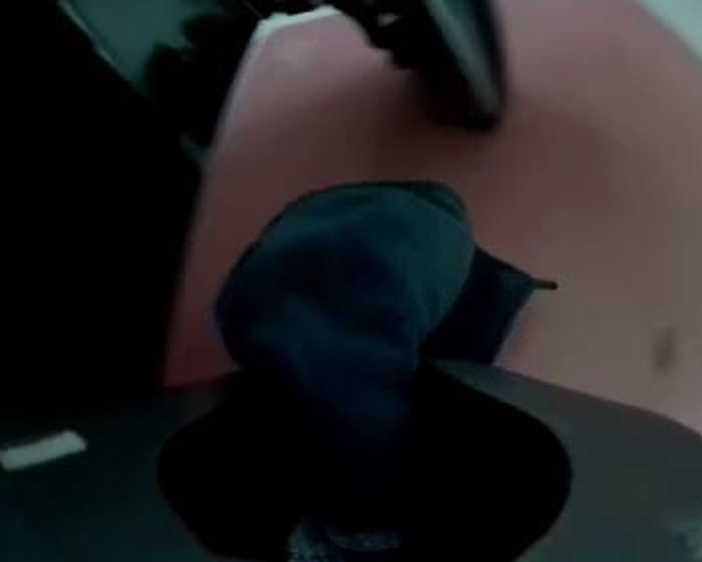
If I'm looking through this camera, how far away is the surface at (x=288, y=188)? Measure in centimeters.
16.7 centimeters
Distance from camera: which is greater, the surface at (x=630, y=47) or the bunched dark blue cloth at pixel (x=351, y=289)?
The surface at (x=630, y=47)
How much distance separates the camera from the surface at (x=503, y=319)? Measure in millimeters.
118 millimeters
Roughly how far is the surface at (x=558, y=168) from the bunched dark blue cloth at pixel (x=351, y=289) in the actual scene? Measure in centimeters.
12.6 centimeters
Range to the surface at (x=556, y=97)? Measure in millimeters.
141 millimeters
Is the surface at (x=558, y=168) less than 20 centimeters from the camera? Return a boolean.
True
